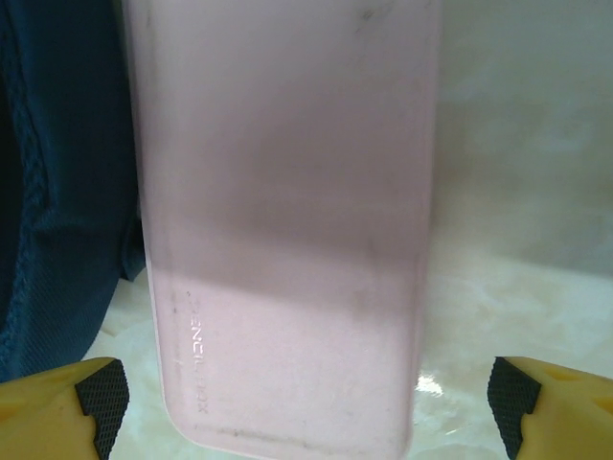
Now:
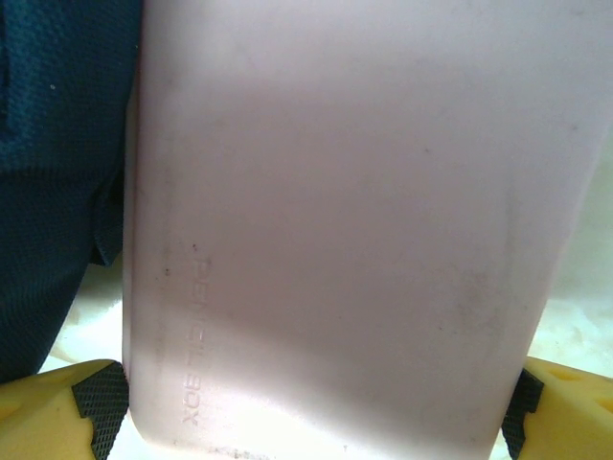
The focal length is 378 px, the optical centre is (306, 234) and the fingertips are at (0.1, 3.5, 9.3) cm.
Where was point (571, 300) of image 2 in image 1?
[470, 281]
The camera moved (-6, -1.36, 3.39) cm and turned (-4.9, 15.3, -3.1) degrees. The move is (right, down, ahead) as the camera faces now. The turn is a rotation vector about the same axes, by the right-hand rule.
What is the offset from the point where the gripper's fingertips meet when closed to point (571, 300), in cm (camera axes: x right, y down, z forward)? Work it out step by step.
Match in image 1: (470, 281)
Lens distortion: small
Corrected for the turn = (470, 281) rotated by (4.9, -15.3, 3.1) degrees = (358, 252)
Disparity in x = 358 − 571 = -213 px
Pixels from centre = 358 − 306 = 52 px
Depth = (focal length × move right − pixels from centre × move ahead) ÷ disparity = (378 × (-6) − 52 × 3.39) ÷ (-213) = (-2268 − 176.28) ÷ (-213) = -2444.28 ÷ (-213) = 11.5 cm
Right of the camera = (x − centre x) × depth ÷ focal length = (571 − 306) × 11.5 ÷ 378 = 8.1 cm
Down from the camera = (y − centre y) × depth ÷ focal length = (300 − 234) × 11.5 ÷ 378 = 2.0 cm
Offset = (right, down, depth) − fingertips = (8.1, 2.0, 11.5) − (0.1, 3.5, 9.3) = (8.0, -1.5, 2.2) cm
Between the fingers? no
